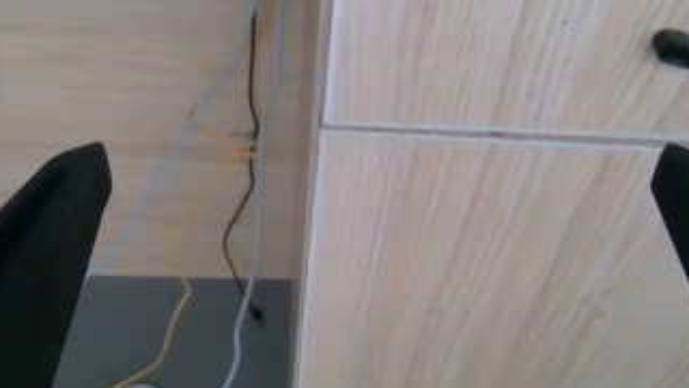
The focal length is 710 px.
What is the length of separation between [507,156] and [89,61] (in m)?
0.662

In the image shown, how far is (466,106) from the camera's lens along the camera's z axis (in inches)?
14.84

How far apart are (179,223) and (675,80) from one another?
0.879 m

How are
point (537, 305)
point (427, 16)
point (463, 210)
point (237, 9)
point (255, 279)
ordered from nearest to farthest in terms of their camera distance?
1. point (427, 16)
2. point (463, 210)
3. point (537, 305)
4. point (237, 9)
5. point (255, 279)

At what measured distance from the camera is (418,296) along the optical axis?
1.708 ft

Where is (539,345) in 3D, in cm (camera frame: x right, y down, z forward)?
(16.1, 12.6, 57.8)

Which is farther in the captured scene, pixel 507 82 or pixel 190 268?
pixel 190 268

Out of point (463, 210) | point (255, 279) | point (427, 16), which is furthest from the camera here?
point (255, 279)

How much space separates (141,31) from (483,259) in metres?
0.567

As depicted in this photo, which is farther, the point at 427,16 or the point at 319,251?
the point at 319,251

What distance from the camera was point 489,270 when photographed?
1.648ft

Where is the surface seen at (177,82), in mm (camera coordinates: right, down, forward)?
(-216, -142, 926)

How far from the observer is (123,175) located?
1057 mm

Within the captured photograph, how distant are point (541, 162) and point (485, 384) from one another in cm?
26.5

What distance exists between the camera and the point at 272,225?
112.3cm

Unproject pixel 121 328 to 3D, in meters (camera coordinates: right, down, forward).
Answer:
(-0.360, 0.223, 1.146)

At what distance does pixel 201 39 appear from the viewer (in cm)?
87.5

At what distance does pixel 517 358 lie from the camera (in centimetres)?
58.7

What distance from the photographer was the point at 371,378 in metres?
0.588

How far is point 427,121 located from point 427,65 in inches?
1.60

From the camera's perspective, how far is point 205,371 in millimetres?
1111

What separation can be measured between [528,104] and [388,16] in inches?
3.84
